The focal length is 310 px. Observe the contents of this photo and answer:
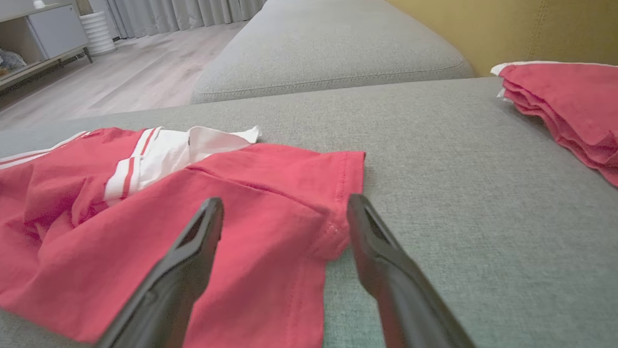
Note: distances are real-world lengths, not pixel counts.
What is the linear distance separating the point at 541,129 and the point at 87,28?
11.273 feet

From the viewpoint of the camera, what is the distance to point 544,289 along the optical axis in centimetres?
15.1

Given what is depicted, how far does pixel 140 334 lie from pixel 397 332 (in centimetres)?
5.5

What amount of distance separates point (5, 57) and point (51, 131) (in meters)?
2.404

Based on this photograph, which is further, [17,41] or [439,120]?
[17,41]

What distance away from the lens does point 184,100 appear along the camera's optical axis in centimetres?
149.4

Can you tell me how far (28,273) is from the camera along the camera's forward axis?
156mm

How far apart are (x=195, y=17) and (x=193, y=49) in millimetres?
1159

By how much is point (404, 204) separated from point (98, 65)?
3.020m

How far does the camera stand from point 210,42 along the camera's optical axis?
2.591m

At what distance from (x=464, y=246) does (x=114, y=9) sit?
419.5 cm

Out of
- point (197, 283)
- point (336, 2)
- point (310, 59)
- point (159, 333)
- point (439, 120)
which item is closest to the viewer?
point (159, 333)

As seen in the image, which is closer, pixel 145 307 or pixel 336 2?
pixel 145 307

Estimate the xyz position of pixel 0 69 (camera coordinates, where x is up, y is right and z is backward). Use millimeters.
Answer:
(708, -2068, -1824)

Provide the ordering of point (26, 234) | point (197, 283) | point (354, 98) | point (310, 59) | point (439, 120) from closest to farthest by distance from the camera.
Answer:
point (197, 283), point (26, 234), point (439, 120), point (354, 98), point (310, 59)

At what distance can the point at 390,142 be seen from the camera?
10.15 inches

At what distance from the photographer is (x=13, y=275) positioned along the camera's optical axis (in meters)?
0.152

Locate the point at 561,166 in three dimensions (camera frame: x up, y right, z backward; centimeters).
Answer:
(0.5, 17.1, -21.9)

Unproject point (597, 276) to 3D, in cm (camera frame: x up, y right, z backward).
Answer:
(-5.0, 14.0, -15.4)

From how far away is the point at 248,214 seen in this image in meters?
0.157

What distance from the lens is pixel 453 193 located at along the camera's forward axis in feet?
0.668

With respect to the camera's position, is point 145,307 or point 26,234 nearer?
point 145,307

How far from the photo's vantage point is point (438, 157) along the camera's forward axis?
0.236 metres
